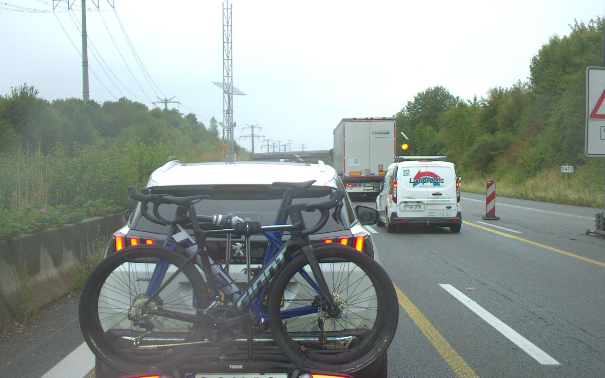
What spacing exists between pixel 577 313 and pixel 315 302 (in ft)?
20.0

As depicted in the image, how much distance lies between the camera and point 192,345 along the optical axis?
6.00 meters

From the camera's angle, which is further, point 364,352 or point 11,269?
point 11,269

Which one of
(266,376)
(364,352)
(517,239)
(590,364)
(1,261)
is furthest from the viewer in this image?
(517,239)

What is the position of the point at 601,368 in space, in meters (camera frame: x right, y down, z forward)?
(2.33, 1.41, 8.35)

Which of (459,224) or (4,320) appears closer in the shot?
(4,320)

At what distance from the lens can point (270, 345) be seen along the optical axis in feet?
18.6

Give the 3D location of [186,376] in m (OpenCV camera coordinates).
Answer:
(-0.58, 0.97, 5.50)

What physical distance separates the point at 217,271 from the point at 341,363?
86cm

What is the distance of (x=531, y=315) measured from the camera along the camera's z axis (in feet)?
37.4

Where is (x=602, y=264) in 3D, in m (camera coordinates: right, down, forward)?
(4.95, 1.30, 17.72)

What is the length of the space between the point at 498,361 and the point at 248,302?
3570 millimetres

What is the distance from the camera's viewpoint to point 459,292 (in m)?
13.6

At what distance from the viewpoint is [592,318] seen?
37.0 feet

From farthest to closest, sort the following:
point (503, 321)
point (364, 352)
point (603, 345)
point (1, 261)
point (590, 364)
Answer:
point (503, 321) → point (1, 261) → point (603, 345) → point (590, 364) → point (364, 352)

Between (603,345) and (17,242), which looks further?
(17,242)

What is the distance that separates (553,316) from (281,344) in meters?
6.40

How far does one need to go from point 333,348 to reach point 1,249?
17.6ft

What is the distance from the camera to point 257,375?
215 inches

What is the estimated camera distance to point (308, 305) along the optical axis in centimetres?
621

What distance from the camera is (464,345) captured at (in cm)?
942

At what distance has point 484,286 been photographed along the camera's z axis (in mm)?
14344

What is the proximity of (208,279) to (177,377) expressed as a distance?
2.33 ft
